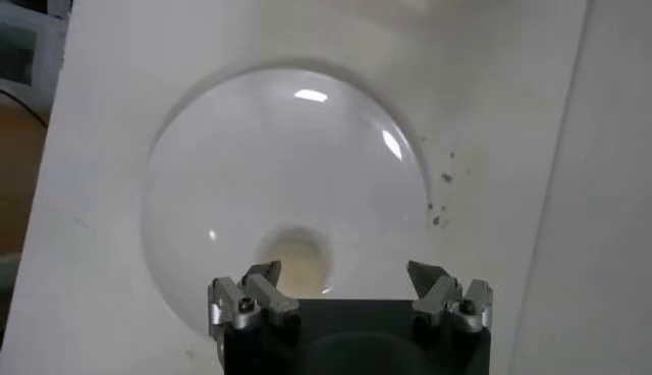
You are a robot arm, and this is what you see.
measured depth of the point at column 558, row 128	45 cm.
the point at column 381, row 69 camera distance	40 cm.
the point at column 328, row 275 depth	40 cm.
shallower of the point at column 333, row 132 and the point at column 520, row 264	The point at column 333, row 132.
